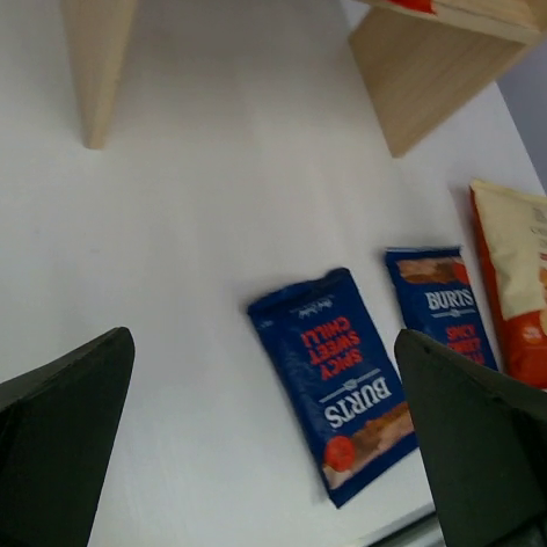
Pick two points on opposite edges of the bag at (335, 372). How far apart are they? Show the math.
True size ≈ 19.2 cm
Edges: (296, 284), (380, 473)
Apparent size = √((380 − 296)² + (473 − 284)²) = 207 px
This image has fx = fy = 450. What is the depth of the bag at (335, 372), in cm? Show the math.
Distance = focal length × true size ÷ apparent size = 450 × 19.2 ÷ 207 = 41.7 cm
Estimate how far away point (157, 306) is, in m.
0.391
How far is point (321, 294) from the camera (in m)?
0.449
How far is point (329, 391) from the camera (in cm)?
41.4
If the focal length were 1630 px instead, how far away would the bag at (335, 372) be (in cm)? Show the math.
Distance = focal length × true size ÷ apparent size = 1630 × 19.2 ÷ 207 = 151.2 cm
